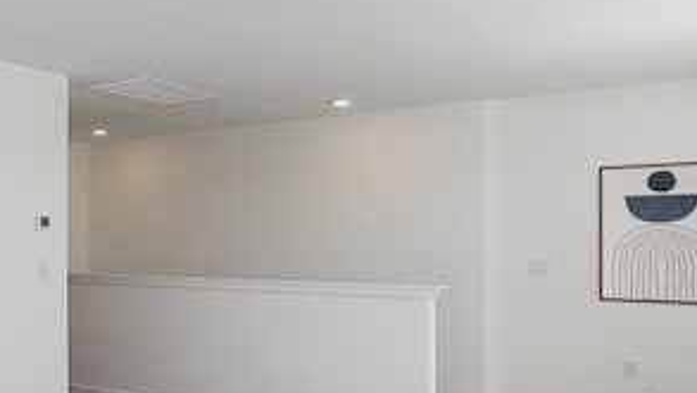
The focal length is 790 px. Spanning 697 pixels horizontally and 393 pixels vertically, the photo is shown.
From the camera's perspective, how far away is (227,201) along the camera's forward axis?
287 inches

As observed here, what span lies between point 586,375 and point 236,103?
10.6ft

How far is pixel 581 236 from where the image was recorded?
236 inches

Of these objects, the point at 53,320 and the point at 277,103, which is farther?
the point at 277,103

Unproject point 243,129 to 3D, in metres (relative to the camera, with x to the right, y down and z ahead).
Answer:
(-0.97, -0.61, 7.19)

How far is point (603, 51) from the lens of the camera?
4733 mm

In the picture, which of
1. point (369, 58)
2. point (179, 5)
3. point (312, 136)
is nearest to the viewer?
point (179, 5)

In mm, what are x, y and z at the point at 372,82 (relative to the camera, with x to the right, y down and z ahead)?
(135, -755, 5384)

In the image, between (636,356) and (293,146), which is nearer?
(636,356)

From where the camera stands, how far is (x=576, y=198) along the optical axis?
6005mm

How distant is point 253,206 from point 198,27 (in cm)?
341

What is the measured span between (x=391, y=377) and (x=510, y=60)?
2.07 metres

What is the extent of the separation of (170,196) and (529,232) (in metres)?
3.38

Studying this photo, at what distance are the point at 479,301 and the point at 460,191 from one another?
2.80ft

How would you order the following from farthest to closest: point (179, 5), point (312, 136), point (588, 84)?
point (312, 136)
point (588, 84)
point (179, 5)

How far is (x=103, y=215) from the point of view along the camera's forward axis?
790 centimetres

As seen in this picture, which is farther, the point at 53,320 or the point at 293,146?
the point at 293,146

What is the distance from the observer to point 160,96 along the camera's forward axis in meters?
5.59

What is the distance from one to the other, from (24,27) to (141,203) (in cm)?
410

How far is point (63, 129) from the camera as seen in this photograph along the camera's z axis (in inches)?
190

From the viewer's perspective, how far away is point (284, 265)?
23.0 ft

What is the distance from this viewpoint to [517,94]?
6000mm

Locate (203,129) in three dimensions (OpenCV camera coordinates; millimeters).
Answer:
(-1372, -624, 7304)
